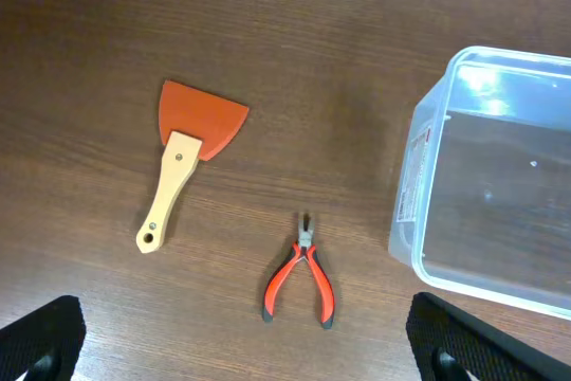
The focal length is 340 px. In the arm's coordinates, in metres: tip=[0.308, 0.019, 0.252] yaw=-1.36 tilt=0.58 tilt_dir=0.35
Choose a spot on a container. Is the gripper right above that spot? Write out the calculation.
Container: pixel (487, 227)
Where the gripper would land: (268, 253)
Error right in the picture ≈ 0.219 m
Error up in the picture ≈ 0.029 m
Picture right, in the arm's axes = (cos(yaw), sin(yaw)) = (cos(-1.36), sin(-1.36)) = (0.209, -0.978)
Picture up, in the arm's axes = (-sin(yaw), cos(yaw)) = (0.978, 0.209)
Move = error right * picture right + error up * picture up = 0.219 * (0.209, -0.978) + 0.029 * (0.978, 0.209) = (0.074, -0.208) m
New position = tip + move = (0.308, 0.019) + (0.074, -0.208) = (0.382, -0.189) m
Length of the move = sqrt(0.074^2 + (-0.208)^2) = 0.221 m
Lined up (within 0.02 m)? 0.221 >= 0.02, so no
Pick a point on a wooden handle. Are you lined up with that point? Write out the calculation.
Wooden handle: pixel (182, 148)
Where the gripper would land: (268, 253)
Error right in the picture ≈ -0.090 m
Error up in the picture ≈ 0.107 m
Picture right, in the arm's axes = (cos(yaw), sin(yaw)) = (cos(-1.36), sin(-1.36)) = (0.209, -0.978)
Picture up, in the arm's axes = (-sin(yaw), cos(yaw)) = (0.978, 0.209)
Move = error right * picture right + error up * picture up = -0.090 * (0.209, -0.978) + 0.107 * (0.978, 0.209) = (0.086, 0.110) m
New position = tip + move = (0.308, 0.019) + (0.086, 0.110) = (0.394, 0.129) m
Length of the move = sqrt(0.086^2 + 0.110^2) = 0.140 m
Lined up (within 0.02 m)? 0.140 >= 0.02, so no
